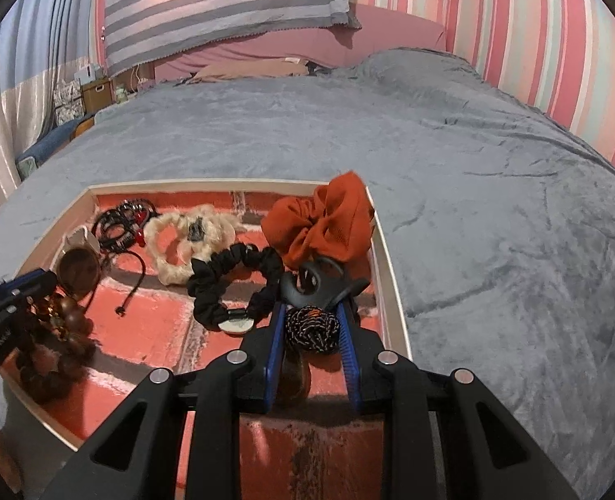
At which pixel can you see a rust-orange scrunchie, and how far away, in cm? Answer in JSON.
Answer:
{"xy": [325, 228], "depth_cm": 16.5}

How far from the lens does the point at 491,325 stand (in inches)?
5.89

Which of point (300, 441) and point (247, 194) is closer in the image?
point (300, 441)

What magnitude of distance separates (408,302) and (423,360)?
4.6 cm

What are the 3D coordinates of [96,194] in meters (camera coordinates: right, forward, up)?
(-0.259, 0.228, 0.067)

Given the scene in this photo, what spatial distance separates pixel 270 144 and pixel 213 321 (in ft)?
0.98

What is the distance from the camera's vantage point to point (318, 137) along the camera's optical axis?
40.0cm

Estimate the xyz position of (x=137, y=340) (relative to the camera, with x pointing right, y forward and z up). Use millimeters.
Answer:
(-114, 136, -61)

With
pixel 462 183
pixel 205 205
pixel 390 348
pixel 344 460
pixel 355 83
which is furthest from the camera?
pixel 355 83

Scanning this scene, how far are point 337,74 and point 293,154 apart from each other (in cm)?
116.6

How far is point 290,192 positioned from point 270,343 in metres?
0.16

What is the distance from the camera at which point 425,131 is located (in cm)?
46.7

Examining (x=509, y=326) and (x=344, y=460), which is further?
(x=509, y=326)

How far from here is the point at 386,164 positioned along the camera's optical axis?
1.097 ft

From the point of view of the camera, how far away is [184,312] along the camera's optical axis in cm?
15.7

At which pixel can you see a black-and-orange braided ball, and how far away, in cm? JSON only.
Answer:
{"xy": [313, 329], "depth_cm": 11.5}

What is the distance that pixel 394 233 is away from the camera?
9.04 inches

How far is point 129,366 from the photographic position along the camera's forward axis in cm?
12.2

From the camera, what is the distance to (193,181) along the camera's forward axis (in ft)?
0.74

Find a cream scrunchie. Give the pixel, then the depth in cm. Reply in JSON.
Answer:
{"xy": [181, 248], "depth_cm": 18.0}

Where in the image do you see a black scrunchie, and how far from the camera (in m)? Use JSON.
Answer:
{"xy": [226, 281], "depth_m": 0.179}
